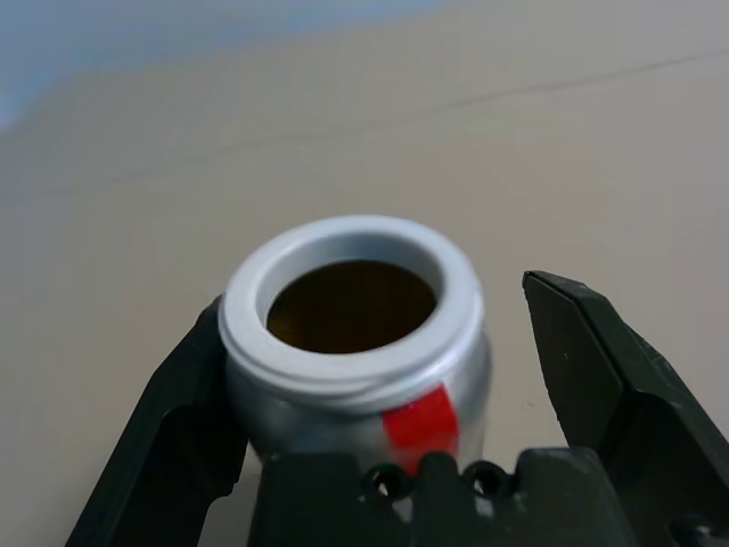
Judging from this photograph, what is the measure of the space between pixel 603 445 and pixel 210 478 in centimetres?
7.5

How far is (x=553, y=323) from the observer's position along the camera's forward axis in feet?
0.35

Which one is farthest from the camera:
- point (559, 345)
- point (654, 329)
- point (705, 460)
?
point (654, 329)

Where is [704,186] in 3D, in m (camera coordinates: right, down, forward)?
(0.199, -0.052, 0.262)

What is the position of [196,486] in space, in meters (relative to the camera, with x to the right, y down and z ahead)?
(-0.032, 0.040, 0.084)

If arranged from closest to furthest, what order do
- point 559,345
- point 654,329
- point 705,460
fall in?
point 705,460
point 559,345
point 654,329

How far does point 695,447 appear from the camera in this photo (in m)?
0.07

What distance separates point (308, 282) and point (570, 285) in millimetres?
61

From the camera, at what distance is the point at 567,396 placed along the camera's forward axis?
97 mm

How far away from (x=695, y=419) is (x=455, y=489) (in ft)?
0.14

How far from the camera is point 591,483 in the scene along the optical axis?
2.37 inches

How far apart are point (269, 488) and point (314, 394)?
0.060 feet

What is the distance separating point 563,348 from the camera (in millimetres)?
100

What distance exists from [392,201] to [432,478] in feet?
0.81

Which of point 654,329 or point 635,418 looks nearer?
point 635,418

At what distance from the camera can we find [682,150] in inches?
11.31

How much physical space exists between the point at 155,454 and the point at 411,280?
0.184 feet

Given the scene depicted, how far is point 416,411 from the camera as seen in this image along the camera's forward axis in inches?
3.13

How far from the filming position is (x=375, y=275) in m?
0.10

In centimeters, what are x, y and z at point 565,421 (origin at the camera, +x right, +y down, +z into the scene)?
(4.4, 3.2, 9.8)

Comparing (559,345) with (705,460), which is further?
(559,345)

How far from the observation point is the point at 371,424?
7.9cm
